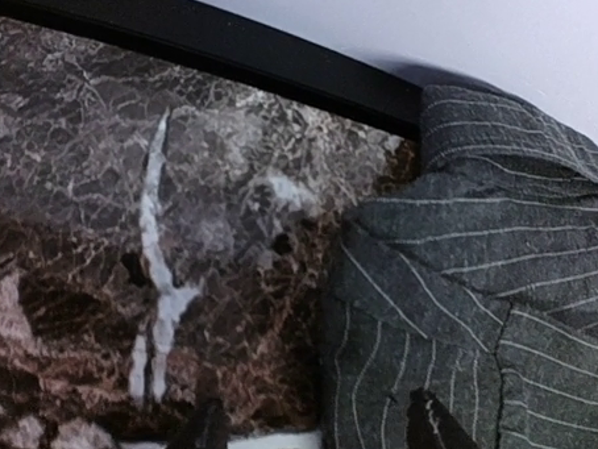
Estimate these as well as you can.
Input: Give the straight-line distance between the striped cloth at (x=497, y=286) and the tool tip.
A: 5.2 centimetres B: 3.1 centimetres C: 8.6 centimetres D: 14.4 centimetres
Output: C
